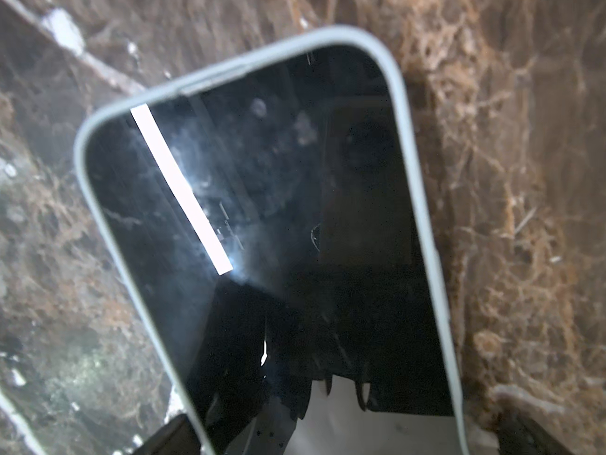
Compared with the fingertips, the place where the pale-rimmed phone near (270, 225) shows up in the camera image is higher.
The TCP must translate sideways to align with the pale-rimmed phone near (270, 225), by 2 cm to the left.
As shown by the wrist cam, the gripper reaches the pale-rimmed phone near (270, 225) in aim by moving up.
